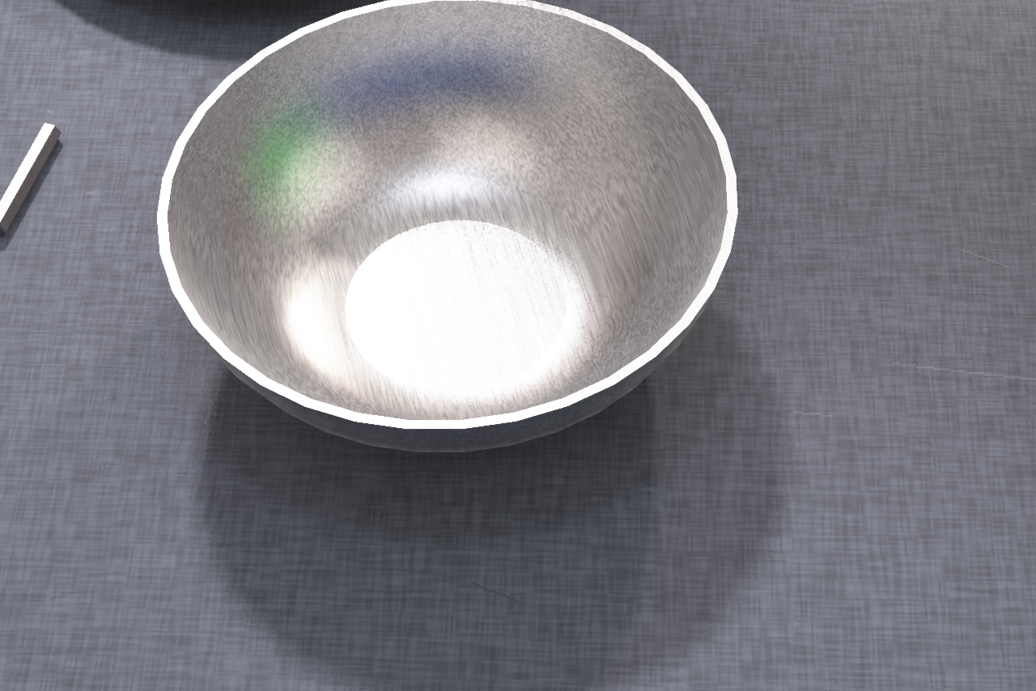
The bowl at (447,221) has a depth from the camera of 783 mm.
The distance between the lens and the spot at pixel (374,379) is 743 mm.
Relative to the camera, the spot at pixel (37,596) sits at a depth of 704 mm.
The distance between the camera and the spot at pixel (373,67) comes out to 781 mm.
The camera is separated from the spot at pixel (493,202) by 785 mm.
